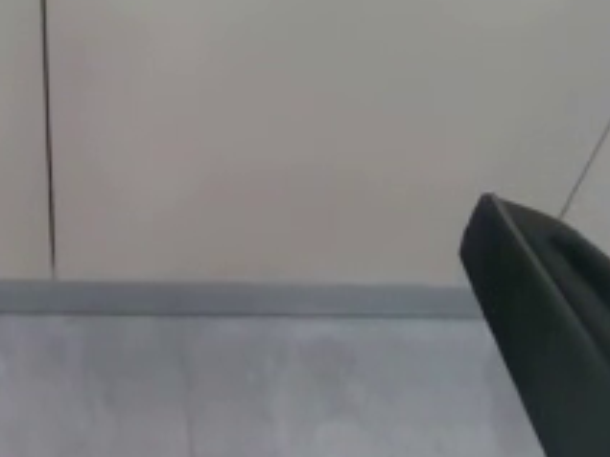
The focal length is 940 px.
### Okay, pixel (93, 107) versus pixel (504, 182): which one's closer to the camera?
pixel (93, 107)

### Okay, pixel (21, 288) versus pixel (67, 50): which one's closer to the camera?
pixel (67, 50)

### What depth does the camera see pixel (151, 148) at?
72.5 cm

### Please report the distance between the lens and pixel (507, 81).
73.9 cm

### I need the actual distance from pixel (67, 50) to pixel (507, 81), not the on-screen one.
32.0 cm

### Distance of pixel (79, 277) from camera < 100 cm? Yes or no?
yes

### I'm wondering how far pixel (151, 148) is from pixel (21, 288).
28.5 cm

